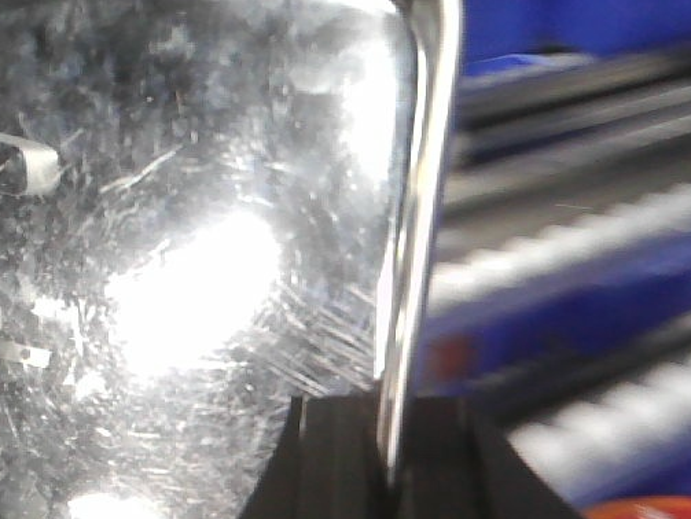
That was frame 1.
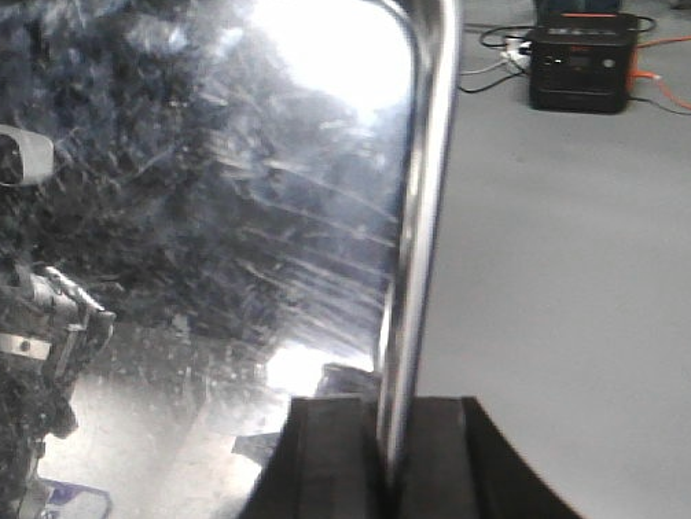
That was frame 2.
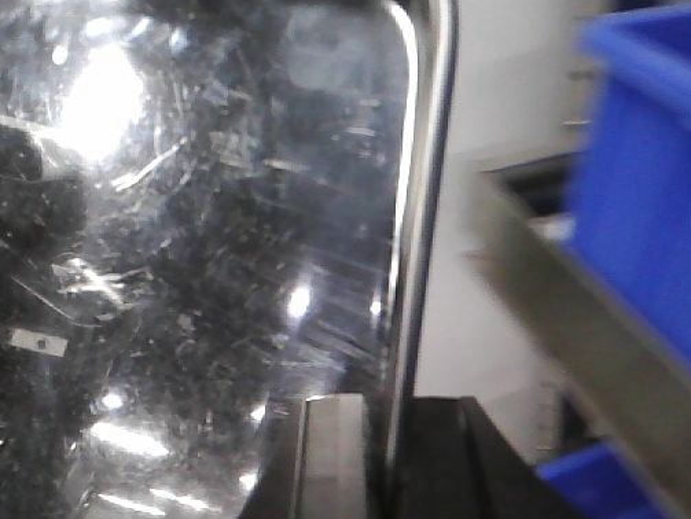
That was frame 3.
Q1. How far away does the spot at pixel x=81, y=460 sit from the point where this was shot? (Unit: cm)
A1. 16.4 centimeters

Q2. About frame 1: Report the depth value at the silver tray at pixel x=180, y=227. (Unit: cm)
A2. 15.6 centimeters

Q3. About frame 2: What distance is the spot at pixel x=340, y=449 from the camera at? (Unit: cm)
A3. 10.4 centimeters

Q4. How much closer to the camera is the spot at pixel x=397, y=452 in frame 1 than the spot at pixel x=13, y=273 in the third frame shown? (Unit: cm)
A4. 7.0 centimeters

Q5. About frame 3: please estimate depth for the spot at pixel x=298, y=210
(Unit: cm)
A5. 15.5 centimeters

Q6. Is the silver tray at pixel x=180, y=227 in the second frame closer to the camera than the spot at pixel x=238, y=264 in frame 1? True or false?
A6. false

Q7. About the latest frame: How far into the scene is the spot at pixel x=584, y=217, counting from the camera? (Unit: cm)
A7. 45.2 centimeters

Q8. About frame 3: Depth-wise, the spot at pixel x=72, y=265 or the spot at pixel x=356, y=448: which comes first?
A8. the spot at pixel x=356, y=448

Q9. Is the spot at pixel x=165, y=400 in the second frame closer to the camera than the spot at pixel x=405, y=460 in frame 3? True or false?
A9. false

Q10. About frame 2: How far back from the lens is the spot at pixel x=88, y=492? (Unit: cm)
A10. 20.6 centimeters

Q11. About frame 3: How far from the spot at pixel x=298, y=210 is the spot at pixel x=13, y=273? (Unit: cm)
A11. 7.1 centimeters

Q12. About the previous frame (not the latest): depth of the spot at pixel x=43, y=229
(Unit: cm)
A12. 23.5 centimeters

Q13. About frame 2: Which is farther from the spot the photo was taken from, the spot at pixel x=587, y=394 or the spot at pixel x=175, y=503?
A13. the spot at pixel x=587, y=394

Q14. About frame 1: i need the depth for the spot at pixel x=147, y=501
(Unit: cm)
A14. 16.6 centimeters

